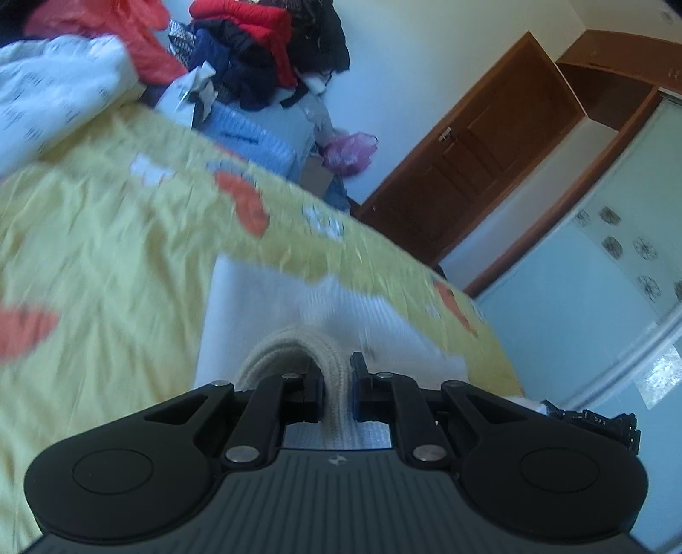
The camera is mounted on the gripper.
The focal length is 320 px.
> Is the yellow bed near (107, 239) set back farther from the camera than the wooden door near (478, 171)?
no
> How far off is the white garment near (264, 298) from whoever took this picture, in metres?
around 0.330 metres
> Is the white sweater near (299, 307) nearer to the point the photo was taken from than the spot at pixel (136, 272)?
no
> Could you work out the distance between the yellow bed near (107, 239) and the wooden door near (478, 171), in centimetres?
around 261.4 centimetres
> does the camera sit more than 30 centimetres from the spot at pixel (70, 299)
no
